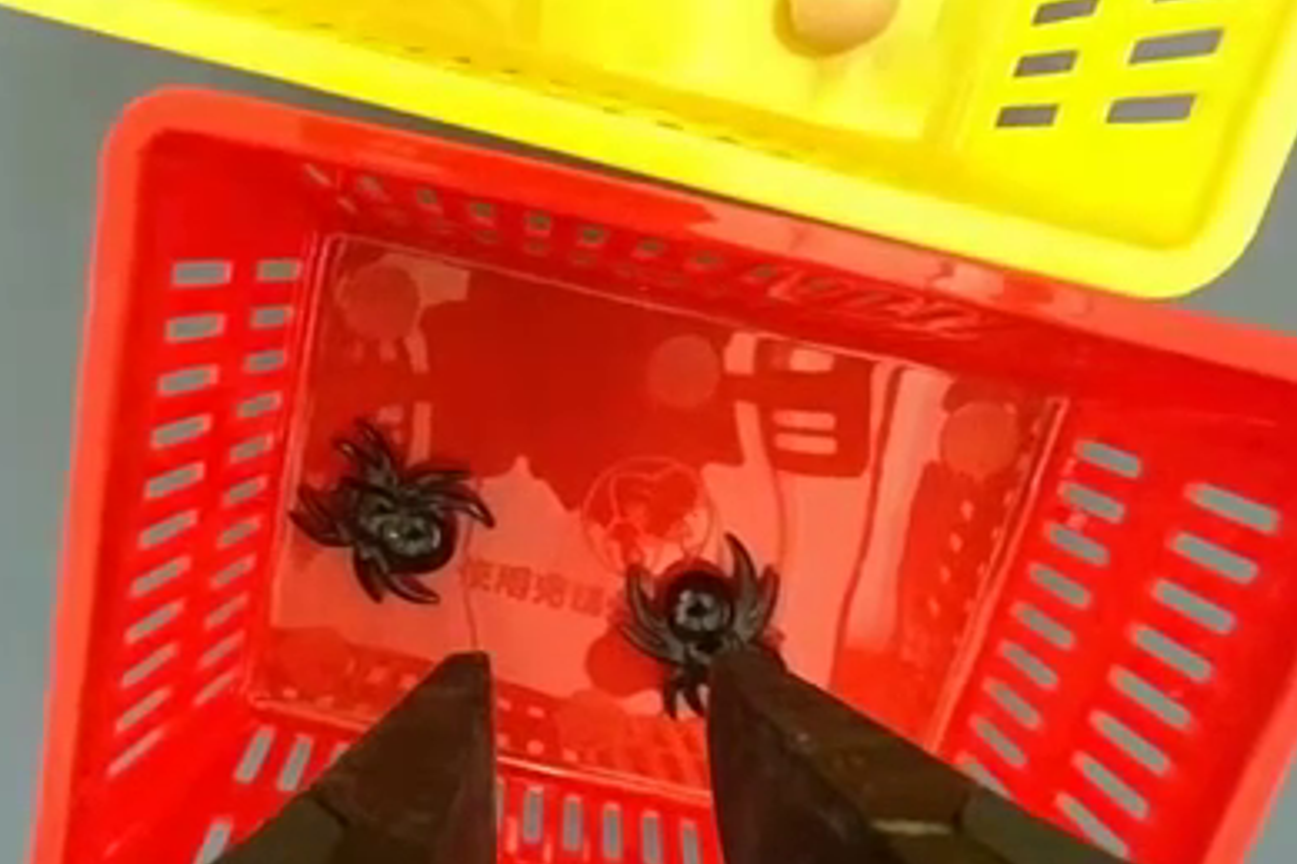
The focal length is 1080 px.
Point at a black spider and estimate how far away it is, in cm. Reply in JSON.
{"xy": [708, 608], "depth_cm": 18.6}
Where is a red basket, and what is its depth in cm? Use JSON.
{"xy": [1071, 488], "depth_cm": 17.1}
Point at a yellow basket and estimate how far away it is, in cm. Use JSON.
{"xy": [1055, 131], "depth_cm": 14.5}
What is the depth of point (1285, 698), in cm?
13.0
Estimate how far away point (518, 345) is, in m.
0.179
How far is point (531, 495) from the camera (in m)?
0.186
